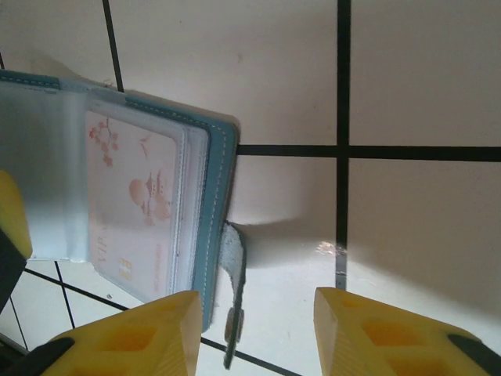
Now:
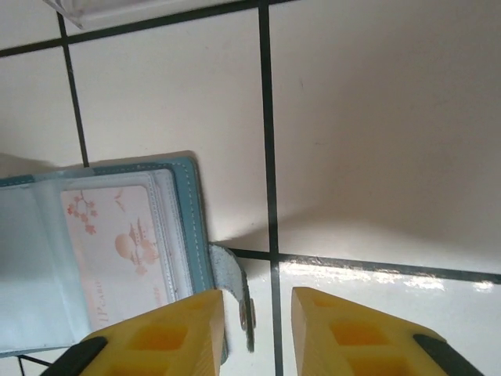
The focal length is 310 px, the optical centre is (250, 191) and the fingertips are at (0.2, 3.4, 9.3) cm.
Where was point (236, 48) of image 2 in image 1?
out of view
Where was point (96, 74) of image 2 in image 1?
out of view
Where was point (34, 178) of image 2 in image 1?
[60, 83]
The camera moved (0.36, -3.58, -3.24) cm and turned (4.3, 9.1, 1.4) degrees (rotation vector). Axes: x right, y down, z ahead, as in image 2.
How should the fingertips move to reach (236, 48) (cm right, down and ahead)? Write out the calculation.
Same point in image 1: out of view, so can't triangulate
Depth ≈ 11.8 cm
Right of the camera = (x - centre x) * depth / focal length = (236 - 250) * 11.8 / 310 = -0.5 cm
Down from the camera = (y - centre y) * depth / focal length = (48 - 191) * 11.8 / 310 = -5.4 cm
From the fingertips = (right, down, depth) - fingertips = (-0.5, -5.4, 11.8) - (0.2, 3.4, 9.3) = (-0.7, -8.8, 2.5) cm
If I closed now, would that point be between the fingertips? no
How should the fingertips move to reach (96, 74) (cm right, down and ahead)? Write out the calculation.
Same point in image 1: out of view, so can't triangulate
Depth ≈ 14.4 cm
Right of the camera = (x - centre x) * depth / focal length = (96 - 250) * 14.4 / 310 = -7.2 cm
Down from the camera = (y - centre y) * depth / focal length = (74 - 191) * 14.4 / 310 = -5.4 cm
From the fingertips = (right, down, depth) - fingertips = (-7.2, -5.4, 14.4) - (0.2, 3.4, 9.3) = (-7.4, -8.8, 5.1) cm
If I closed now, would that point be between the fingertips? no
